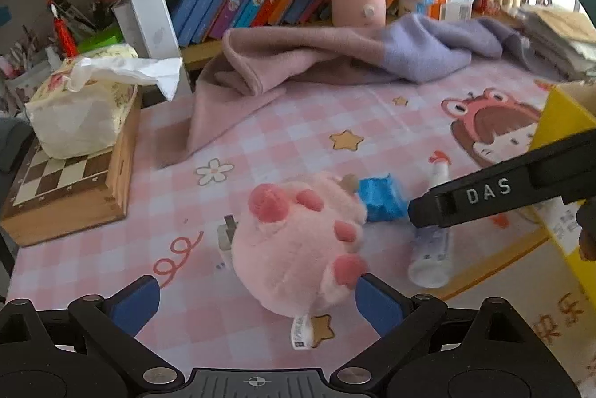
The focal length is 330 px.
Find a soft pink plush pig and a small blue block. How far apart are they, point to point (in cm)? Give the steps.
Soft pink plush pig: at (298, 233), depth ≈ 18.4 cm
Small blue block: at (381, 197), depth ≈ 25.6 cm
Gap in the image plane ≈ 8.0 cm
Depth gap = 25.6 - 18.4 = 7.2 cm
Total distance = sqrt(gap in the image plane^2 + depth gap^2) = sqrt(8.0^2 + 7.2^2) = 10.8 cm
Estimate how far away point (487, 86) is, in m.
0.386
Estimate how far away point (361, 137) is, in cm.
34.0
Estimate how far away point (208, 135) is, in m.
0.358
